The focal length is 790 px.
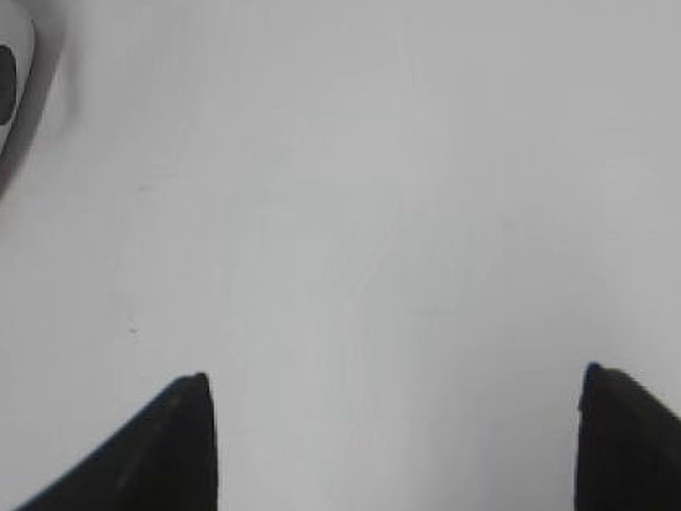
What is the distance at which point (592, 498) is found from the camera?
4.32 inches

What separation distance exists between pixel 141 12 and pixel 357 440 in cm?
36.3

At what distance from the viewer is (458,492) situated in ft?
1.093

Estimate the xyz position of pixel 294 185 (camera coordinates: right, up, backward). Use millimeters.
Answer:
(-26, 39, -452)

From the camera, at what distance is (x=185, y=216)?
17.86 inches

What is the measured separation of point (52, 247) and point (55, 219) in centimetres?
1.9

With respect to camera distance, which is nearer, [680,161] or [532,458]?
[532,458]

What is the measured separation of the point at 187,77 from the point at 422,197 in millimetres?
190

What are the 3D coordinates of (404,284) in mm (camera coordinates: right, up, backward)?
(32, -15, -399)

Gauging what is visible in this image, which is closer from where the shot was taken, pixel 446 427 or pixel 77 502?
pixel 77 502

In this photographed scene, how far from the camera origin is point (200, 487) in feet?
0.366

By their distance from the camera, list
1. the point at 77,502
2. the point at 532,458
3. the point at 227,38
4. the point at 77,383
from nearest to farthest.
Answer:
the point at 77,502 < the point at 532,458 < the point at 77,383 < the point at 227,38

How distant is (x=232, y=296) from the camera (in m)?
0.415

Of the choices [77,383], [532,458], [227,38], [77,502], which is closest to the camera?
[77,502]

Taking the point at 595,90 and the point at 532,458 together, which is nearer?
the point at 532,458

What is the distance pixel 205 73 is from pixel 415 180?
0.562ft

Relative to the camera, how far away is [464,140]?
1.468 feet

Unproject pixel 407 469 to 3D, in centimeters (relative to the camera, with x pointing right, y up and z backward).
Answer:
(2.9, -9.3, -34.3)

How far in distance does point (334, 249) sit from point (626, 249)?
5.86 inches

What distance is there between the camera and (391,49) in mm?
503

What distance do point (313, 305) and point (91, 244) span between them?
0.453 feet

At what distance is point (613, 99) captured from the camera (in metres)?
0.444

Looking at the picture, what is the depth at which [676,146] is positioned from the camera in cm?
41.6
